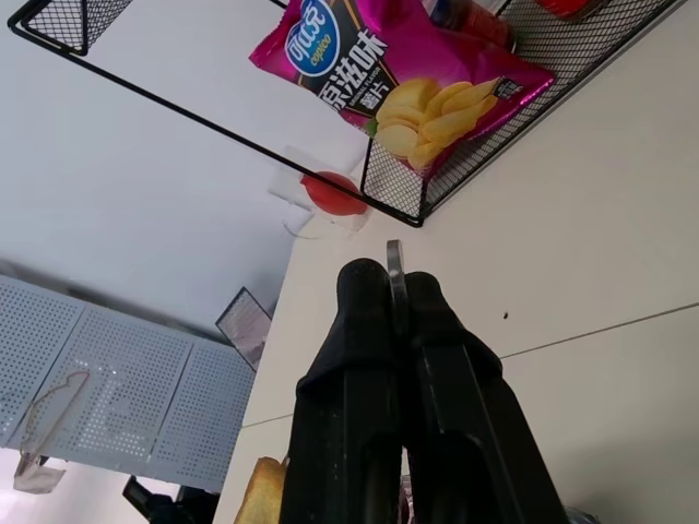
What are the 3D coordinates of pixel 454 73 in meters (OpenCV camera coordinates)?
(0.075, -0.130, 0.293)

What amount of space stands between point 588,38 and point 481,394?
307mm

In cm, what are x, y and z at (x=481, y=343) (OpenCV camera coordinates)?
(2.3, 1.4, 7.2)

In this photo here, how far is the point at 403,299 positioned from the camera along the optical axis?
0.083 metres

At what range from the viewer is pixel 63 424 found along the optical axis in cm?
128.9

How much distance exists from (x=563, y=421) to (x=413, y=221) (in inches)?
9.17

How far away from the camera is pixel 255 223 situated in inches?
36.13

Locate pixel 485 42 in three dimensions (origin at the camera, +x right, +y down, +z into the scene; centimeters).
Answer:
(9.9, -15.6, 30.0)

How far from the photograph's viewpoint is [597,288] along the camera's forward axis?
203 mm

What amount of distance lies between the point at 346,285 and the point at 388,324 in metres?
0.015

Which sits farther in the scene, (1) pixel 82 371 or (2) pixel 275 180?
(1) pixel 82 371

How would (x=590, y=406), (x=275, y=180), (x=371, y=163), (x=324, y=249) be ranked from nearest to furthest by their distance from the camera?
(x=590, y=406) → (x=371, y=163) → (x=275, y=180) → (x=324, y=249)

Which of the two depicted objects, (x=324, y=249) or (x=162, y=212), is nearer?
(x=324, y=249)

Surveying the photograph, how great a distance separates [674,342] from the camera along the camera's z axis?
0.163 metres

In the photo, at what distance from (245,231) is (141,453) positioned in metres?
0.899

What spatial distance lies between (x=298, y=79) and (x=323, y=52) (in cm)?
3.6

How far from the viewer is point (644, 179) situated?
0.203 m

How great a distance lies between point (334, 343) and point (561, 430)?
16.7 centimetres

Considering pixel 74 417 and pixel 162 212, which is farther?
pixel 74 417

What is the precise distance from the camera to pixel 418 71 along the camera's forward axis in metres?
0.294

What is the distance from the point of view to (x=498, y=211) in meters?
0.300

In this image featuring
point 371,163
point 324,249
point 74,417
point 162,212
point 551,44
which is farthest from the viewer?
point 74,417

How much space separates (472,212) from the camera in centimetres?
33.0
